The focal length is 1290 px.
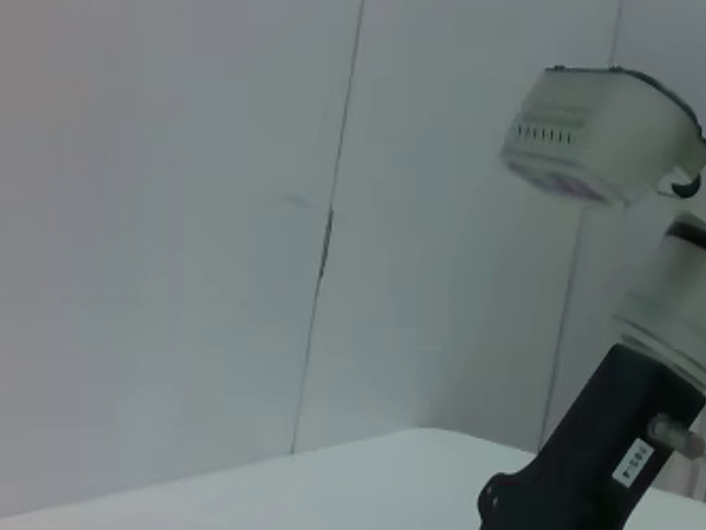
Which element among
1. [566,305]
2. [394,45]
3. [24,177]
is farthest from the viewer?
[566,305]

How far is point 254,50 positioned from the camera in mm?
720

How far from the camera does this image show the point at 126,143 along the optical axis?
655mm

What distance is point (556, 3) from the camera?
1.003m

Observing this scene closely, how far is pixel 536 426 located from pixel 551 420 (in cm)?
2.3

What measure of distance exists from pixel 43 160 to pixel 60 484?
0.164 metres

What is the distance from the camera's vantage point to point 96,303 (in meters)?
0.657

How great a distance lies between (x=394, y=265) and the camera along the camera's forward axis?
0.882m

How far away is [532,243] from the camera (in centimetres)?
105.4

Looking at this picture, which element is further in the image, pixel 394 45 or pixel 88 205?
pixel 394 45

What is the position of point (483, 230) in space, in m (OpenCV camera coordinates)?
(0.099, -0.026, 0.980)

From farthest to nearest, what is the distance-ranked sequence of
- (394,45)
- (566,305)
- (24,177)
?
1. (566,305)
2. (394,45)
3. (24,177)

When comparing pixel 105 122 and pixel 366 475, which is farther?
pixel 366 475

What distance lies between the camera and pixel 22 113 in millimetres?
600

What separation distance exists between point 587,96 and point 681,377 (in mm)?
113

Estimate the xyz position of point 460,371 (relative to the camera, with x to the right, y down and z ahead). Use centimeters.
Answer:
(8.2, 8.2, 99.0)

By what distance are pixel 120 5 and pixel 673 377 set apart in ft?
1.058

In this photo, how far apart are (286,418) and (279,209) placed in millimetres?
135

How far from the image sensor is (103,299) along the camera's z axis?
2.168 feet

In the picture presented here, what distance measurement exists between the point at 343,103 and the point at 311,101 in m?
0.033

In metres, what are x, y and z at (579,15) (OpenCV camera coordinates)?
(0.182, -0.200, 1.041)

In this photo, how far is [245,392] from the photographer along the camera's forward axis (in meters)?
0.772

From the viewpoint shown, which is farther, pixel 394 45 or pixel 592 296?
pixel 592 296
